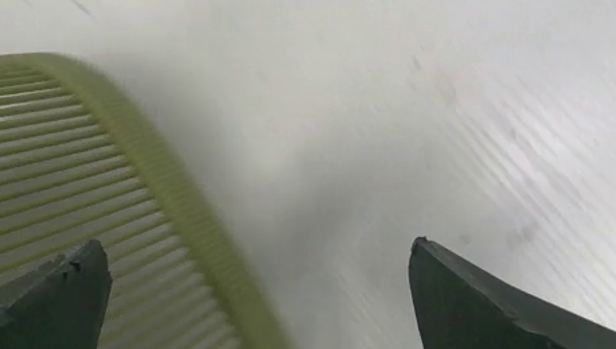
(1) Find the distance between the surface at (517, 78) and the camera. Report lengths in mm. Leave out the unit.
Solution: 272
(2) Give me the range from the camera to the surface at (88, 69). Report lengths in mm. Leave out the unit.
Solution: 304
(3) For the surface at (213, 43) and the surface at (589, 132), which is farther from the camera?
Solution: surface at (213, 43)
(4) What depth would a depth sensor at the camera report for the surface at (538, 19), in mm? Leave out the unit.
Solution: 271
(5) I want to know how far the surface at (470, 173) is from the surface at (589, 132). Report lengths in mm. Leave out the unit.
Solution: 53
